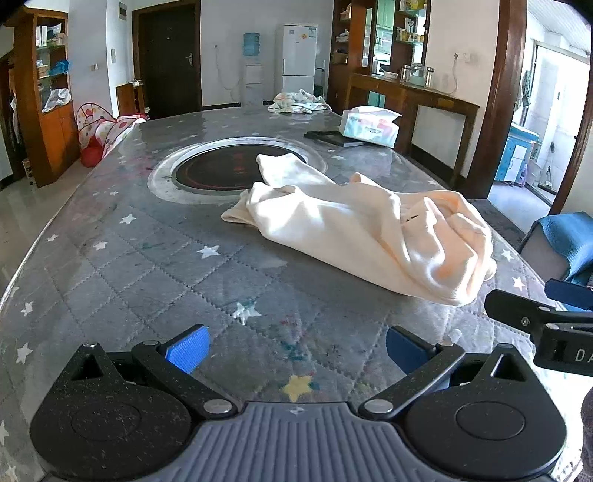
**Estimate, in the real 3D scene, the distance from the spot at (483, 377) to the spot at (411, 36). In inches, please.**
131.9 in

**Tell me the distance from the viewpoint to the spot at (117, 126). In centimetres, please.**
222.6 cm

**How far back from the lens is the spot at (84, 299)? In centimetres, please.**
21.1 cm

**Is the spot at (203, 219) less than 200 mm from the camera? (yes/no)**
no

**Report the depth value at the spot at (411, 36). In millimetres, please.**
2038 mm

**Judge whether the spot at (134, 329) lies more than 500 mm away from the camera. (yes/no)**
no

